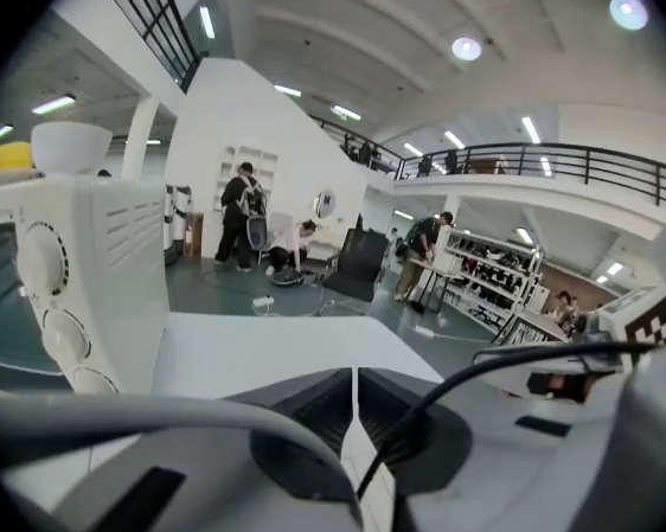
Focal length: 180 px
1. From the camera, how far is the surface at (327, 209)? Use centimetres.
The camera is 366 cm from the surface at (327, 209).
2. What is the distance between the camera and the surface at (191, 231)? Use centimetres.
Its depth is about 251 cm.
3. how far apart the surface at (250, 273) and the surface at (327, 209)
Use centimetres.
200 cm
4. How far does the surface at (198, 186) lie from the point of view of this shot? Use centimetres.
I'd estimate 266 cm.
